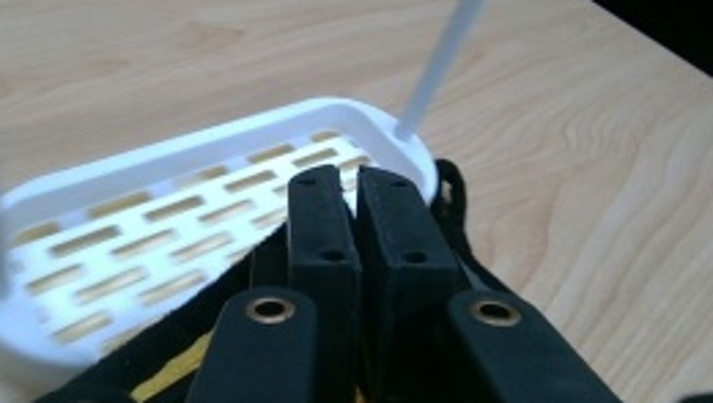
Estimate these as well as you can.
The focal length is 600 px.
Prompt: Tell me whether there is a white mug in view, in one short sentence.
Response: No, there is no white mug in view.

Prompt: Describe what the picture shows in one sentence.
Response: A black gripper with its jaws close together is in front of a white slotted tray or rack on a light wood-grain surface, with some black and yellow material beneath the gripper.

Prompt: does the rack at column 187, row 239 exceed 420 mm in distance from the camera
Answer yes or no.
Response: No

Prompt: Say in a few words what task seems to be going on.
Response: Possibly handling a white slotted rack.

